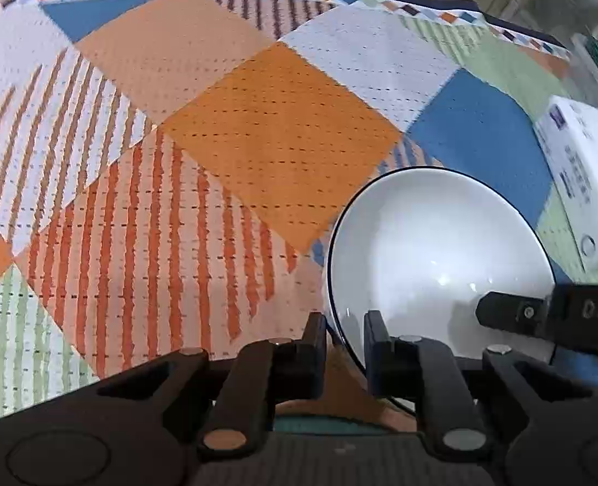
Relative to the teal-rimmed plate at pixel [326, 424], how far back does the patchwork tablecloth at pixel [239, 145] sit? by 10.0 centimetres
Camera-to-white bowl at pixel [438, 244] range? 18.2 centimetres or so.
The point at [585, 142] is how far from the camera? Roughly 24.1 centimetres from the viewpoint.
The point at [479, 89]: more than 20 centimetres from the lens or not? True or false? True
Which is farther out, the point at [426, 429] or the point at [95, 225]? The point at [95, 225] is farther.
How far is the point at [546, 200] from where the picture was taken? That's 27.1 centimetres.
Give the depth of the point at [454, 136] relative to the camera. 27.8 centimetres or so.
